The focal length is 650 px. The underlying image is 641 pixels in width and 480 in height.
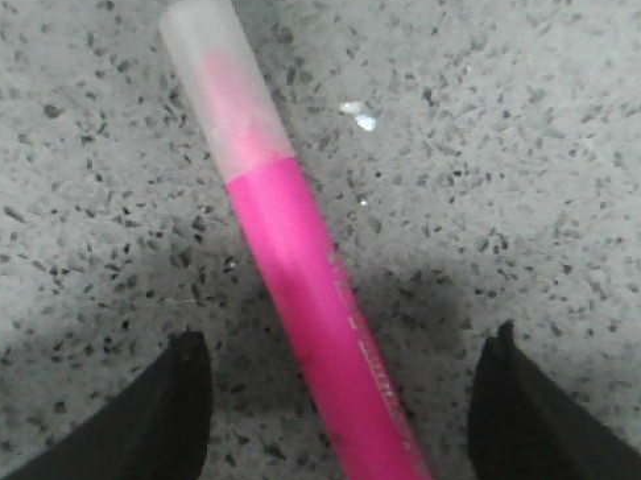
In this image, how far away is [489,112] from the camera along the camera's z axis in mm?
140

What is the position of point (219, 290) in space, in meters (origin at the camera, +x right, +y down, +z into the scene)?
(-0.020, 0.010, 0.134)

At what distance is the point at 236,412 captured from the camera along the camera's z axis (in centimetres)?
13.4

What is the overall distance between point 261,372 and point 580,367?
68 millimetres

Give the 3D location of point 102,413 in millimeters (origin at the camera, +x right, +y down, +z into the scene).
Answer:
(-28, 22, 86)

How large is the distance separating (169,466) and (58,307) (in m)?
0.06

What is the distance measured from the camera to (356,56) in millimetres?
138

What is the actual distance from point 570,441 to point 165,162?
9.1cm

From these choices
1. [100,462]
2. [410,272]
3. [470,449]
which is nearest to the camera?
[100,462]

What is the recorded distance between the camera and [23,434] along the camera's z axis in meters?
0.13

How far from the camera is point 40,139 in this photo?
0.431ft

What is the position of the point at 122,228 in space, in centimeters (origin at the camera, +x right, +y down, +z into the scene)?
(-4.0, -0.2, 13.3)

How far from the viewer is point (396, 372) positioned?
0.14 m

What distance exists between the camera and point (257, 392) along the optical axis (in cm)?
13.5

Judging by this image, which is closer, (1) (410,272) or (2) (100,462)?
(2) (100,462)

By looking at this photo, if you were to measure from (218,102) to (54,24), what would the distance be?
0.130 ft

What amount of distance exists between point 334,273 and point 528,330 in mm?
47

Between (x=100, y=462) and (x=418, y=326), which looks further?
(x=418, y=326)

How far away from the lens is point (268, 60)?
13.6cm

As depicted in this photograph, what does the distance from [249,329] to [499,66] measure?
3.08 inches

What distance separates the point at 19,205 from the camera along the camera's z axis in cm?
13.1

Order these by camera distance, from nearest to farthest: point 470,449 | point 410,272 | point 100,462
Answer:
point 100,462 < point 470,449 < point 410,272
